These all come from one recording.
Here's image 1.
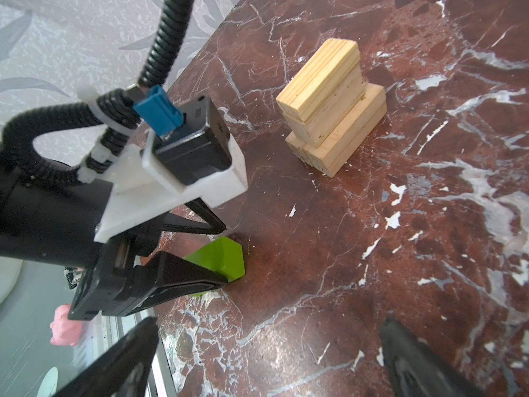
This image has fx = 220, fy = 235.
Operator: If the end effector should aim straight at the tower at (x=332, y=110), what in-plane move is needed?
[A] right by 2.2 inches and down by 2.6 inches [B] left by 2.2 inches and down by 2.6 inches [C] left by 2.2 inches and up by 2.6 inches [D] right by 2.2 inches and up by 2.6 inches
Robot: [D] right by 2.2 inches and up by 2.6 inches
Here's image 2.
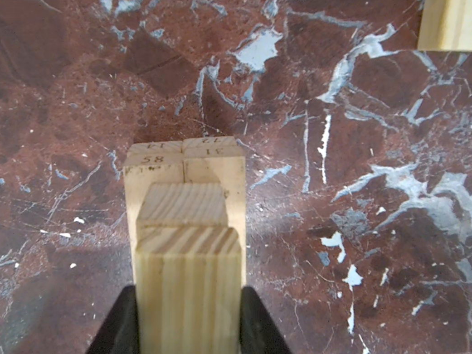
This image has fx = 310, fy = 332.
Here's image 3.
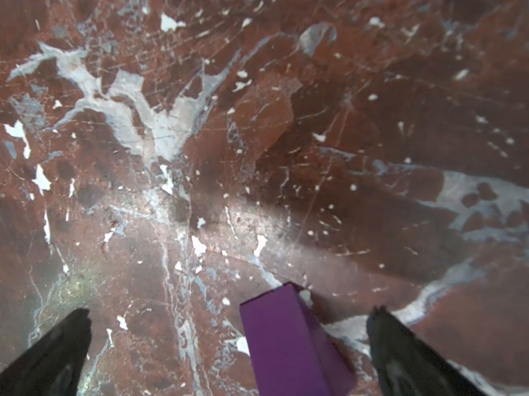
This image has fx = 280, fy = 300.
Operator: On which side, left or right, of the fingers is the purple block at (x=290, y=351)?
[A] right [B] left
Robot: [A] right
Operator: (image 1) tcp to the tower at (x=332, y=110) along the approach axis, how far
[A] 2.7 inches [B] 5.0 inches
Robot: [B] 5.0 inches
